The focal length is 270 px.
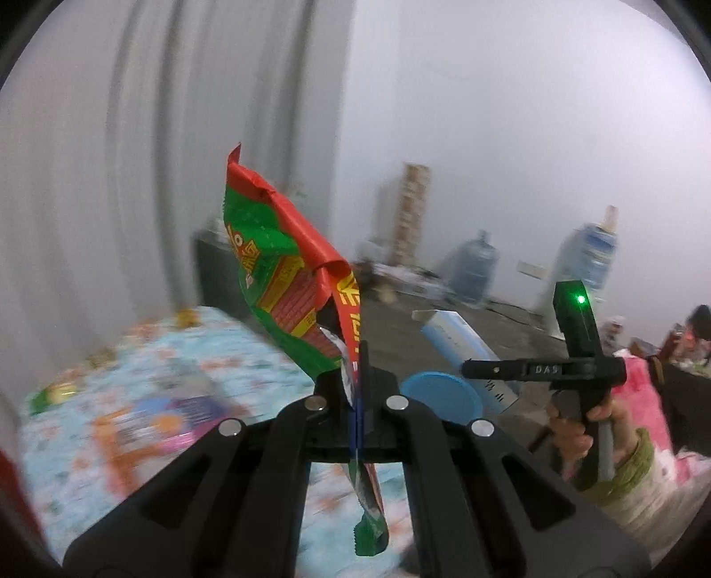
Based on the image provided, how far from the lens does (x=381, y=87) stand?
4.751 feet

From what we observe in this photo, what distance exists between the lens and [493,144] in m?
1.407

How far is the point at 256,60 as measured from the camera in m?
1.018

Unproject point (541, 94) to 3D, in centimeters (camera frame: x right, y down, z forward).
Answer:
(117.7, -120.8, 111.8)

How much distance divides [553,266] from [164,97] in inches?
91.87

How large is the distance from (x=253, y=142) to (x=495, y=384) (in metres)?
1.564

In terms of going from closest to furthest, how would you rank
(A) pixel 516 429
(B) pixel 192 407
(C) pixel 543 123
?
(B) pixel 192 407 < (A) pixel 516 429 < (C) pixel 543 123

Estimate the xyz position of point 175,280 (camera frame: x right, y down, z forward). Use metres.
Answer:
(-0.862, -0.014, 1.089)

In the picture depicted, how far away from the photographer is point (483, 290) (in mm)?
1642

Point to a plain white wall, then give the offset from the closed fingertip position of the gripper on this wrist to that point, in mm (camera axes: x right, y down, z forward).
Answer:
[511,134], offset (974, -977, 1197)

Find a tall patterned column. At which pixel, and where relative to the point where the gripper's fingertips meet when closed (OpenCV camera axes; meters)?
[411, 214], offset (0.348, -0.479, 1.552)

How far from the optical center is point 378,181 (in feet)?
6.136

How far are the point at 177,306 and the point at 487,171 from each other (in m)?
1.941

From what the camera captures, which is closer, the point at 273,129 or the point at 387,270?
the point at 273,129

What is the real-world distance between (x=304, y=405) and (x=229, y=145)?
147.4cm

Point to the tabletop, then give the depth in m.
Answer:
[169,356], 0.398 m

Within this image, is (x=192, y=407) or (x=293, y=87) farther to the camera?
(x=293, y=87)

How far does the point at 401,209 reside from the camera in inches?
67.20

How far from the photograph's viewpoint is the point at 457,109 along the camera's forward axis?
1415 mm

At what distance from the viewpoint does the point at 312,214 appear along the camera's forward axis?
158.4cm
